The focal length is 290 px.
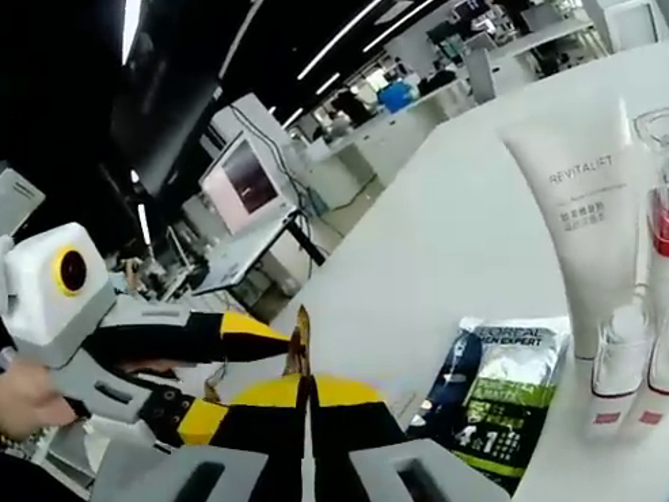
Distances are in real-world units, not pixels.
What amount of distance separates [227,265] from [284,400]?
2.233 feet

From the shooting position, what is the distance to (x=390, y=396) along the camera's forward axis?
25.7cm

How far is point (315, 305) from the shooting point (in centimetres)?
52.6

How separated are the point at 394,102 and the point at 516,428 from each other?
2859 mm

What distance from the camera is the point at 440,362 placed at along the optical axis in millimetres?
252

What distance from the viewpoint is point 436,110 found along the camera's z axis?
2432 mm

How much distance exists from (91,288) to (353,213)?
131.59 inches

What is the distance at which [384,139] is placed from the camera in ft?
8.837

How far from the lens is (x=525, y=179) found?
37.7 centimetres

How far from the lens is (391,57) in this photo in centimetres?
455.8

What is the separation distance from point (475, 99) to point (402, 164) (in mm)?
1125

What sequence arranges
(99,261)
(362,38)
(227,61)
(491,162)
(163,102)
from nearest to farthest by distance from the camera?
(99,261), (491,162), (163,102), (227,61), (362,38)

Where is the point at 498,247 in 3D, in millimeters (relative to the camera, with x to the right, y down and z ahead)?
(208, -4, 321)

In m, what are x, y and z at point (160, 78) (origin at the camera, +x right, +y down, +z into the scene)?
(-0.405, -0.420, 0.502)

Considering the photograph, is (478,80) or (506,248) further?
(478,80)

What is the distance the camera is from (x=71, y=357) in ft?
0.324

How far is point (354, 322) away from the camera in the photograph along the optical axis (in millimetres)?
407

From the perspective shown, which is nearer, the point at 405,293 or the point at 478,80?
the point at 405,293

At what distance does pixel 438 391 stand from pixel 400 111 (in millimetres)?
2672

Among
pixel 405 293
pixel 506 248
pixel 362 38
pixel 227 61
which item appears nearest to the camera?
pixel 506 248

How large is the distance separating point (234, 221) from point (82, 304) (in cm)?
79.2

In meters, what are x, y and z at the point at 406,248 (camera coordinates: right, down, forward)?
(0.122, -0.003, 0.477)

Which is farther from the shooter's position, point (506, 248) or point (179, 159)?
point (179, 159)
